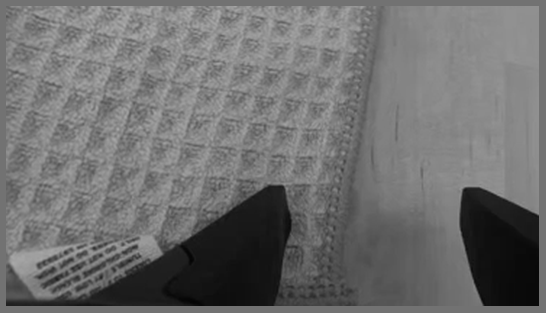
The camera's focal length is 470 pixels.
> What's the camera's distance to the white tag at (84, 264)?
9.9 cm.
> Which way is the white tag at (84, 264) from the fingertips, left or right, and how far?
Left: 6.3 cm.
